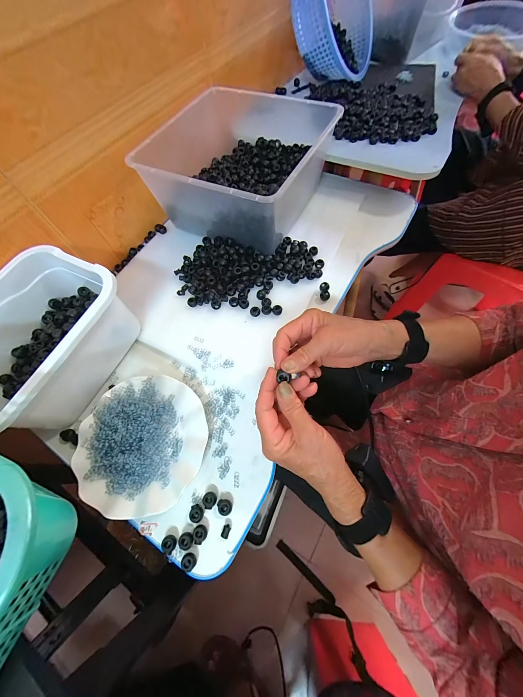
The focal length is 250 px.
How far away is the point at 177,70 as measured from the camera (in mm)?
489

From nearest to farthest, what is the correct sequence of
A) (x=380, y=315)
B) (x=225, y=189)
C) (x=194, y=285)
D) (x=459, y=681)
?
(x=459, y=681), (x=225, y=189), (x=194, y=285), (x=380, y=315)

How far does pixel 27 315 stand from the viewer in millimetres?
419

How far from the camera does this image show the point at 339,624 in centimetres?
68.3

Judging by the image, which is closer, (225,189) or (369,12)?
(225,189)

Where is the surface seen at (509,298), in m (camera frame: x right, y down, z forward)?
(0.691, -0.140, 0.708)

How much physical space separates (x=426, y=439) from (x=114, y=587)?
509 millimetres

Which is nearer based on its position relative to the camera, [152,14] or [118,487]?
[118,487]

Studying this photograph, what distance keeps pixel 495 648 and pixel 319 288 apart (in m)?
0.45

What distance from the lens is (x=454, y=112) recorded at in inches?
23.06

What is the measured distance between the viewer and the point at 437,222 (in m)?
0.70

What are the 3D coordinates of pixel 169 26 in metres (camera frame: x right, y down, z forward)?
(-0.157, -0.554, 0.437)

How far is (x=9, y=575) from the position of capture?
0.15 metres

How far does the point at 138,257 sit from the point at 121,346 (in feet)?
0.73

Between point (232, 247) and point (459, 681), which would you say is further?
point (232, 247)

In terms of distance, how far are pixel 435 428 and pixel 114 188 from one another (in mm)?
645

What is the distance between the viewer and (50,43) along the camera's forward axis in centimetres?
33.8

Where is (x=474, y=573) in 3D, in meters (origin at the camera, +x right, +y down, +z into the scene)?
(0.168, 0.177, 0.200)

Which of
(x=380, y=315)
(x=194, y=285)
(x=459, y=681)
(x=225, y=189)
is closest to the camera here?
(x=459, y=681)

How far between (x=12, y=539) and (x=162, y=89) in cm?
68.8

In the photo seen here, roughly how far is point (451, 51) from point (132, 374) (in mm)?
1234

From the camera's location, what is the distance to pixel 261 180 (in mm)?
560

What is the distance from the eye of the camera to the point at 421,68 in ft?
2.36
